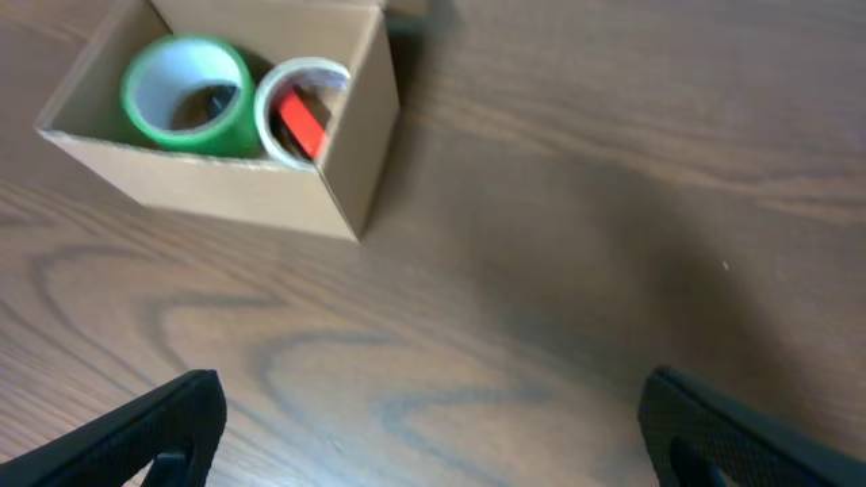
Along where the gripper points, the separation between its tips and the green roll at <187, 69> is 293 mm.
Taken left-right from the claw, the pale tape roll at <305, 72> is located 104 mm left.
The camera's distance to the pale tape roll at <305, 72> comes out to 360 mm.
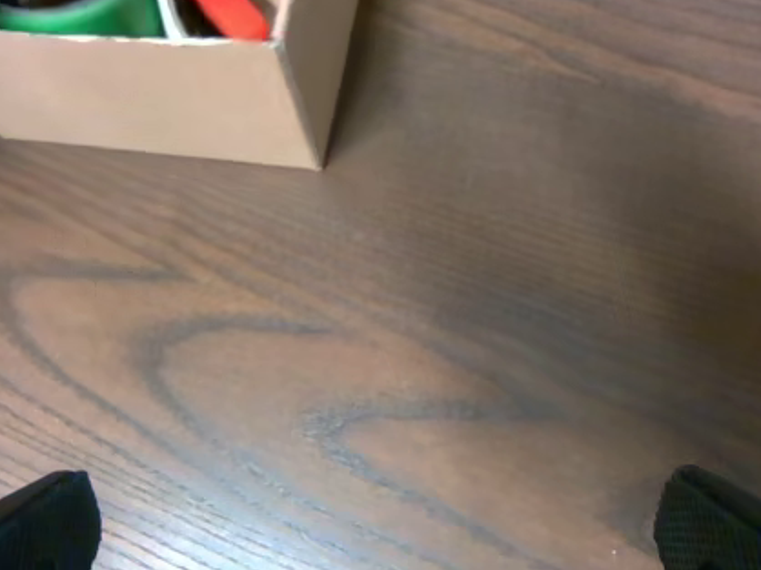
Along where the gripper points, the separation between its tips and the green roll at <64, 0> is 238 mm.
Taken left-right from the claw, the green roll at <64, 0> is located 148 mm left.
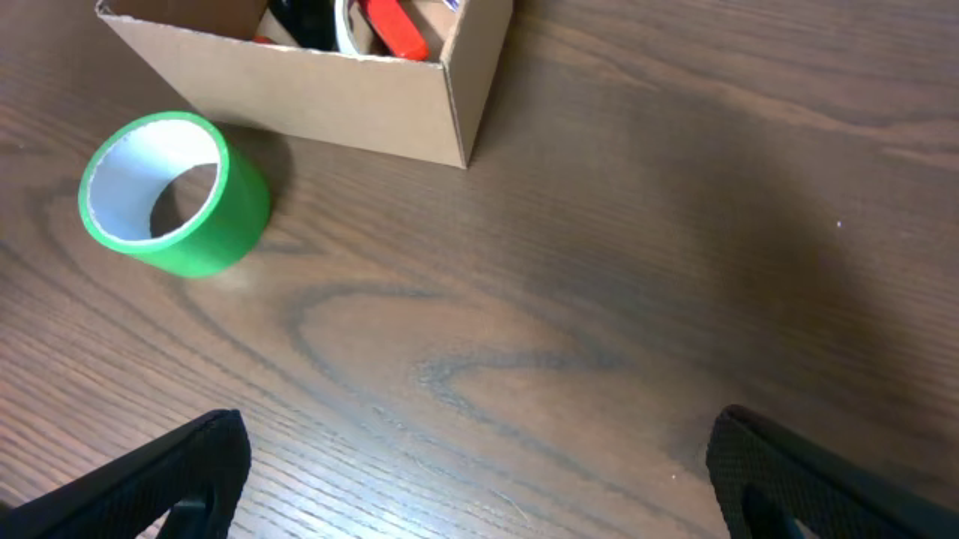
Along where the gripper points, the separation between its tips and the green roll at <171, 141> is 235 mm.
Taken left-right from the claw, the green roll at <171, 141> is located 192 mm left.
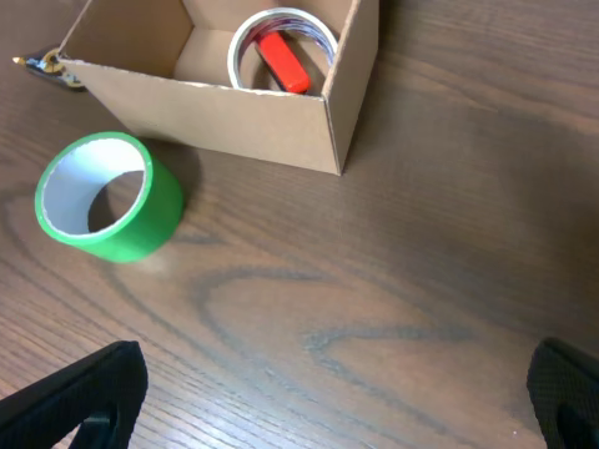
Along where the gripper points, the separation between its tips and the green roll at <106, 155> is 239 mm.
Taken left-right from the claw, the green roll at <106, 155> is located 182 mm left.
